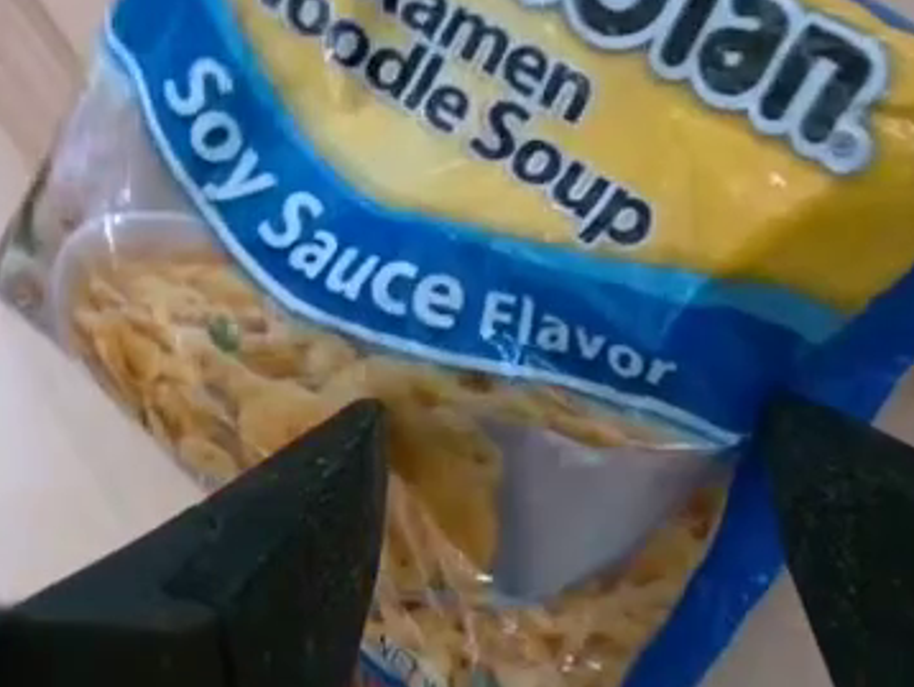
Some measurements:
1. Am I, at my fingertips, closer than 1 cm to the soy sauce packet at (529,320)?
No
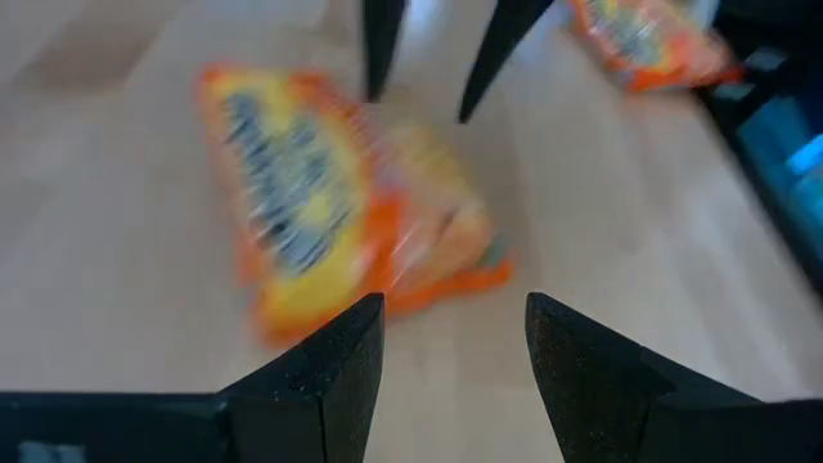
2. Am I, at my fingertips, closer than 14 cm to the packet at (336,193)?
Yes
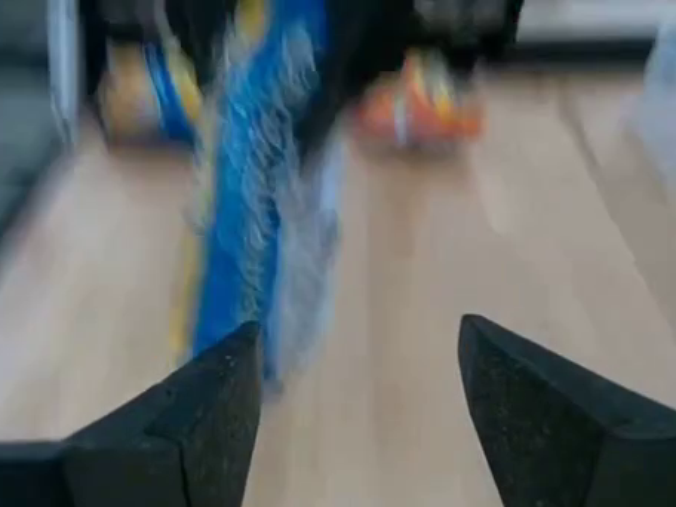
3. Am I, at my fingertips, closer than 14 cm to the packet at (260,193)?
Yes
